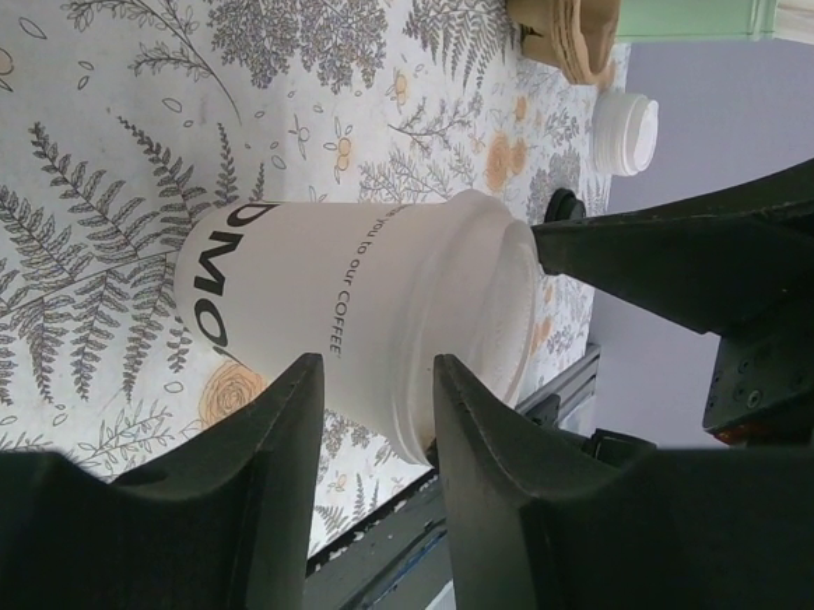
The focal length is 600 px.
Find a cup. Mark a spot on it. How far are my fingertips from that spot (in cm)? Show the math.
Where the fingertips would meet: pixel (380, 356), depth ≈ 14.9 cm
Cup: pixel (379, 287), depth ≈ 16.9 cm
Ahead = object depth − fingertip depth = 16.9 − 14.9 = 2.0 cm
Right of the fingertips ≈ 0.0 cm
Down from the fingertips ≈ -1.7 cm
Total distance = √(ahead² + right² + down²) = √(2.0² + 0.0² + (-1.7)²) = 2.6 cm
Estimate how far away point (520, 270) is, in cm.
19.9
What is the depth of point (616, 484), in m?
0.04
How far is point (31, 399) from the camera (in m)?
0.19
